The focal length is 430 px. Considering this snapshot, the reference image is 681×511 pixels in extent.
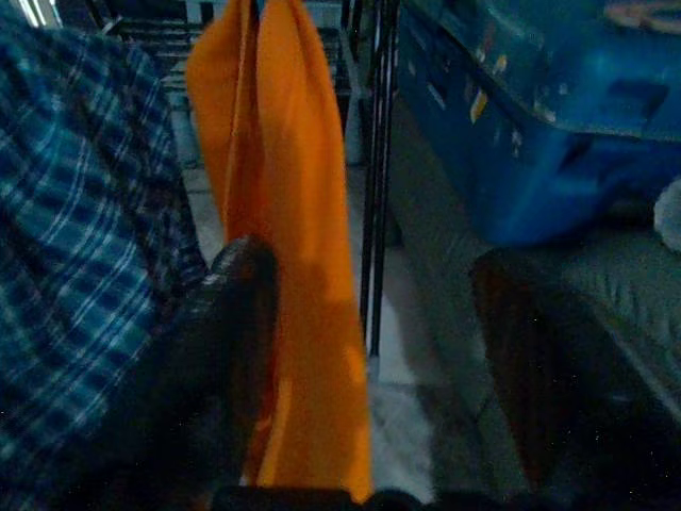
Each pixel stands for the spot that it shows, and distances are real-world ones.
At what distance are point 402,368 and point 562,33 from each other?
0.665 meters

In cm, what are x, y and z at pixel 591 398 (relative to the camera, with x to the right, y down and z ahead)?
(3.4, 2.0, 5.8)

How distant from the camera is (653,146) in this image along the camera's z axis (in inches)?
16.41

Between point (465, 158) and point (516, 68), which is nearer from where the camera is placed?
point (516, 68)

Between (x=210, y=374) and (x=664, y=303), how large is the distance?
17.44 inches

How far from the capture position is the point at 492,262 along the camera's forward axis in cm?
9.2

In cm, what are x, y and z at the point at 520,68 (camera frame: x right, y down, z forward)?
(19.5, -19.8, 46.5)

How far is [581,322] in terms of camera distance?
0.214 ft

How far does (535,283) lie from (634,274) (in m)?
0.422

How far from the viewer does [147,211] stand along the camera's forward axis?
0.945ft

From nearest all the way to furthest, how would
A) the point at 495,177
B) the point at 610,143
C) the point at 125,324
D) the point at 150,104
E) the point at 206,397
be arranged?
the point at 206,397 < the point at 125,324 < the point at 150,104 < the point at 610,143 < the point at 495,177

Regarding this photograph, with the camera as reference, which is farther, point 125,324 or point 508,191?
point 508,191

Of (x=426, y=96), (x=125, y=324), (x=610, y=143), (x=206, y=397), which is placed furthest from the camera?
(x=426, y=96)

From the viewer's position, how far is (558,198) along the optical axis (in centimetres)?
47.0

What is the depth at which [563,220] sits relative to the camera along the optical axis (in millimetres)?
492

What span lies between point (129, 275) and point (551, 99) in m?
0.411

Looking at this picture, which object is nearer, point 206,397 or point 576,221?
point 206,397

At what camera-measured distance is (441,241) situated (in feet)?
2.409

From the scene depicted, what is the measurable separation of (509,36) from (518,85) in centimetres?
6.2

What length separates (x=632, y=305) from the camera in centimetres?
40.2

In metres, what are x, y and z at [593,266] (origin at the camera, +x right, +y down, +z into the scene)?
(0.272, 0.016, 0.463)

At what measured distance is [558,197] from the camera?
46.8cm

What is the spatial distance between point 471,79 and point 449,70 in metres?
0.073
